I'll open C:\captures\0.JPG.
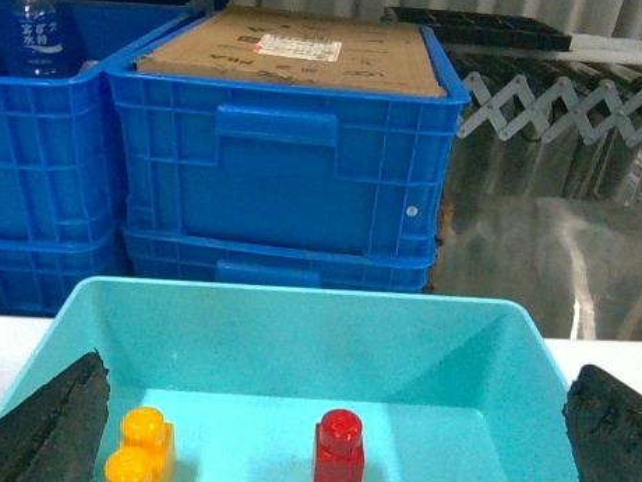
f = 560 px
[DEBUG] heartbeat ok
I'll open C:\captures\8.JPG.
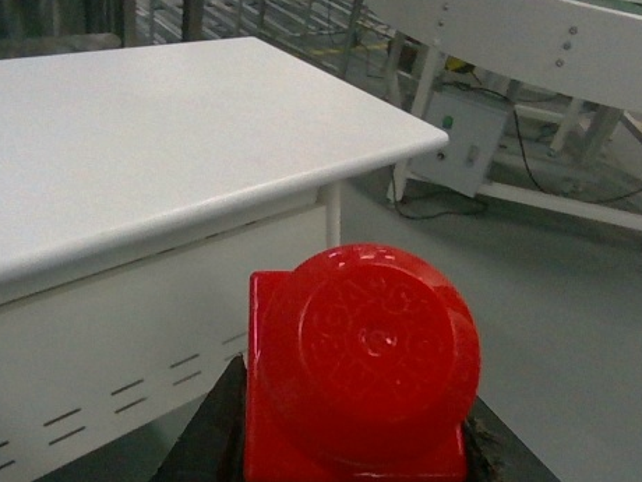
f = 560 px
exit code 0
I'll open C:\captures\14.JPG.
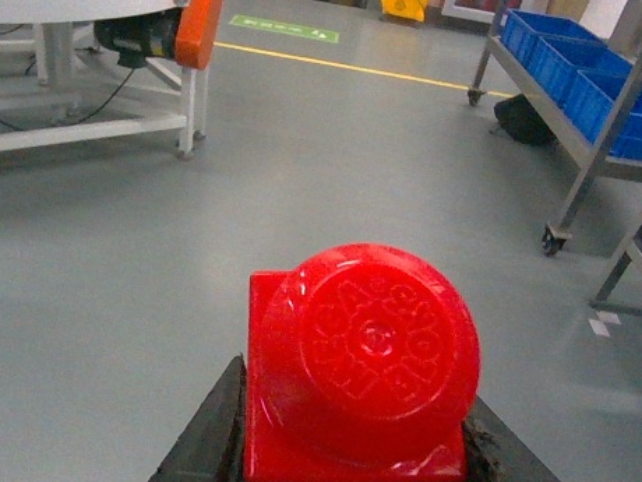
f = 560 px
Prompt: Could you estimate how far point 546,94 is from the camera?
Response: about 90.7 inches

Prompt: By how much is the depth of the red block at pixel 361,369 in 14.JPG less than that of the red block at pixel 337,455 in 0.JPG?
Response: 11.0 inches

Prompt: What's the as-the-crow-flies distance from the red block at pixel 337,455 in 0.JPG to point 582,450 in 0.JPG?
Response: about 10.7 inches

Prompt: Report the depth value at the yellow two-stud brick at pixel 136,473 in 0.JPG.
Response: about 11.8 inches

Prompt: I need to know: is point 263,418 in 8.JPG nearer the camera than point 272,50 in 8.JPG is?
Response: yes

